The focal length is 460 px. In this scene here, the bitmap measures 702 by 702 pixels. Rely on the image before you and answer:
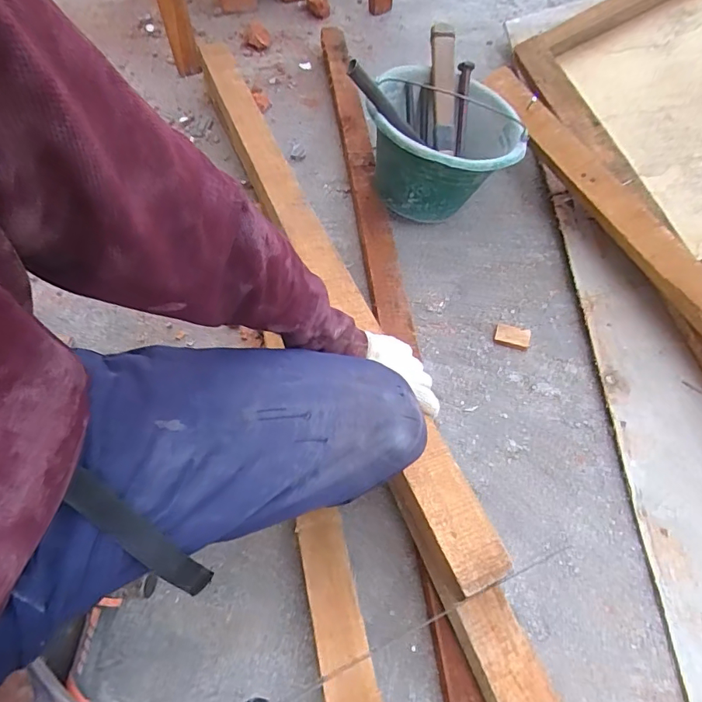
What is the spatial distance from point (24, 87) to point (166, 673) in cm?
61.0

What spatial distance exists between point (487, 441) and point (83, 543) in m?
0.500

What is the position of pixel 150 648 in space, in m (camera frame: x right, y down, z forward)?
(-0.241, 0.358, 0.553)

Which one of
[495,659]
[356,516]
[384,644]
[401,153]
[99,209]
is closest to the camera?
[99,209]

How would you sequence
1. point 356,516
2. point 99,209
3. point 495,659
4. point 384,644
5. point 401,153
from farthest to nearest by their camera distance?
point 401,153 → point 356,516 → point 384,644 → point 495,659 → point 99,209

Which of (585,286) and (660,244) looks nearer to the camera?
(660,244)

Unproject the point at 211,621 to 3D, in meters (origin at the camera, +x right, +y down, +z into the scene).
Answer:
(-0.170, 0.330, 0.560)

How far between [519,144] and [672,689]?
74.1cm

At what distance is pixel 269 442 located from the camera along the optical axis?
395mm

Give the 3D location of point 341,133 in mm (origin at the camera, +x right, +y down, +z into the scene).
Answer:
(-21, -461, 974)

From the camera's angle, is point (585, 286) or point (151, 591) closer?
point (151, 591)

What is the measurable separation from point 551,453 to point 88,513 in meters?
0.558

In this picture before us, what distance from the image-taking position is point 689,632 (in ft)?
1.701

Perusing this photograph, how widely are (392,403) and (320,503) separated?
115 mm

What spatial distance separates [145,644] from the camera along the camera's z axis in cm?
55.5

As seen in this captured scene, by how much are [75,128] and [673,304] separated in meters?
0.726

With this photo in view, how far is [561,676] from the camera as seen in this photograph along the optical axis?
0.513 meters

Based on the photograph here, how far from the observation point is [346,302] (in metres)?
0.651

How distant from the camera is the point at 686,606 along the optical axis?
530 millimetres

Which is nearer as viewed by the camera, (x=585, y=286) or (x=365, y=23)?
(x=585, y=286)

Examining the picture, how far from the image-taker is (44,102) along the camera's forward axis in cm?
18.2

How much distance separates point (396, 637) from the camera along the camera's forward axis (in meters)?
0.541

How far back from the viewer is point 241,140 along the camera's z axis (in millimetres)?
838
